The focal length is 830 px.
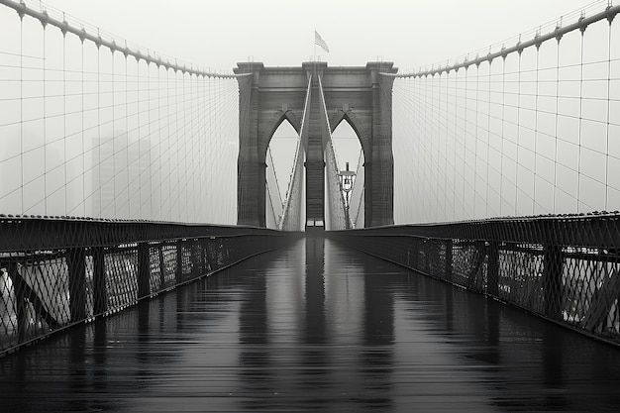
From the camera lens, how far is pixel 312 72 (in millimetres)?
55688

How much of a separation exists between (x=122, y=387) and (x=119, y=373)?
38cm

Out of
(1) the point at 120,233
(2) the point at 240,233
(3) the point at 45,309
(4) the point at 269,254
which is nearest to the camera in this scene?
(3) the point at 45,309

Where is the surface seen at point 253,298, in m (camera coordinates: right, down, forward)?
(-0.60, 0.98, 8.79)

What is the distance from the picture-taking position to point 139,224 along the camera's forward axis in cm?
820

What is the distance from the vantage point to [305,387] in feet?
12.6

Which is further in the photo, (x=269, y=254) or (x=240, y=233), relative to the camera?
(x=269, y=254)

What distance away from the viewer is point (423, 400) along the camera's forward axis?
356cm

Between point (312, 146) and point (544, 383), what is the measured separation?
51.0 meters

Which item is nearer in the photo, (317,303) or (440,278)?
(317,303)

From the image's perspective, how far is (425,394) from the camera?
12.1 ft

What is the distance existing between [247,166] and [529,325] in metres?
48.7

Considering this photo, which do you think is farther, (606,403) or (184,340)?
(184,340)

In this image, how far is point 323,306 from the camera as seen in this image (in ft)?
26.0

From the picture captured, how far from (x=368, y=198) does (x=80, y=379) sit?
165 feet

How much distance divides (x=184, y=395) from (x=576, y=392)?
1736 mm

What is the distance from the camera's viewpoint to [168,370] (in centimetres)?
430

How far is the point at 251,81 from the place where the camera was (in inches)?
2165

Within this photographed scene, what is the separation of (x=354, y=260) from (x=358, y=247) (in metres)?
10.5

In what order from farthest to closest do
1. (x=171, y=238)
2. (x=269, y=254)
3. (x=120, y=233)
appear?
(x=269, y=254) → (x=171, y=238) → (x=120, y=233)

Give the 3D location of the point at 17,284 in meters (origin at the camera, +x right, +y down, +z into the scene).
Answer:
(-1.73, 0.46, 4.92)

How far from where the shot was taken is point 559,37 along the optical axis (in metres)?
17.6

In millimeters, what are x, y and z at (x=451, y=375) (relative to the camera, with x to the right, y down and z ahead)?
(705, 846, 4148)
